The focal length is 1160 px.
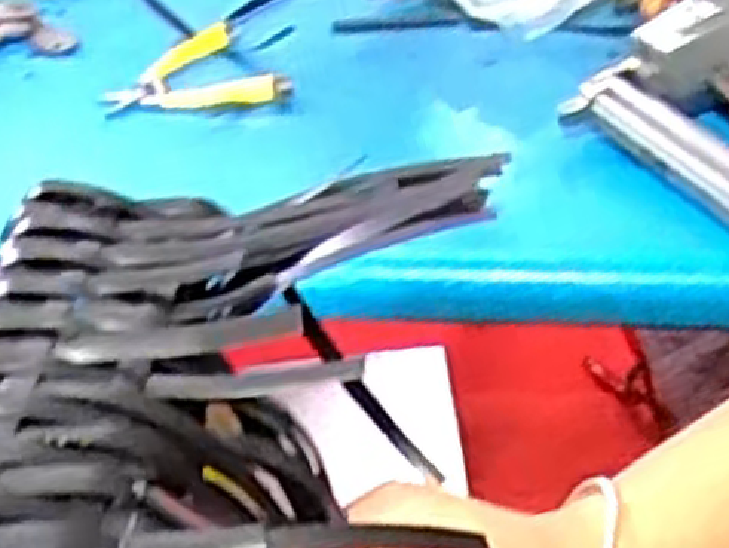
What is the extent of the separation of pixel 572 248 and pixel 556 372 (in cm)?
67.6

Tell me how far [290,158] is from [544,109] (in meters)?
0.197

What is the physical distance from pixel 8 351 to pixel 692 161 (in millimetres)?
469

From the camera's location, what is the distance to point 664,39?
0.747 m

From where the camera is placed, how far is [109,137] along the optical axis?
85.5cm

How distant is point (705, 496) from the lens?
1.314 ft

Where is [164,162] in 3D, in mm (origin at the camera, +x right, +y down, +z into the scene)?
(-150, -82, 870)

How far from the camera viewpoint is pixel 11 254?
1.205 feet

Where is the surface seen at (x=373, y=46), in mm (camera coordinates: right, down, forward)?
(6, -171, 905)

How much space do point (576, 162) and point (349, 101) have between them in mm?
190

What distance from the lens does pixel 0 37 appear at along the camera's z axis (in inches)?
38.53

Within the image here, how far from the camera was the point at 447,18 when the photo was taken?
0.924 meters

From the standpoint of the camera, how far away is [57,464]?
29.2 cm

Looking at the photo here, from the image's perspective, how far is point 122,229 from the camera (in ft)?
1.262

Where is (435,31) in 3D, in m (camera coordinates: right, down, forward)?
(0.054, -0.184, 0.915)

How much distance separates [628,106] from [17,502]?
1.738 ft

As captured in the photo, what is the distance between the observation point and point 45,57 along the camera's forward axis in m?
0.960
